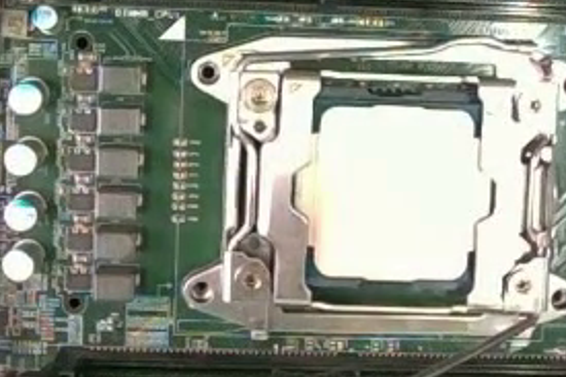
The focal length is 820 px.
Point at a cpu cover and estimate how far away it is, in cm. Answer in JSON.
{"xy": [266, 186], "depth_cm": 20.2}
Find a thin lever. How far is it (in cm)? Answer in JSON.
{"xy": [445, 367], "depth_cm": 20.2}
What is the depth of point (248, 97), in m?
0.20
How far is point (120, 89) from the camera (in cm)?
19.9
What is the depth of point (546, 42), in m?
0.21
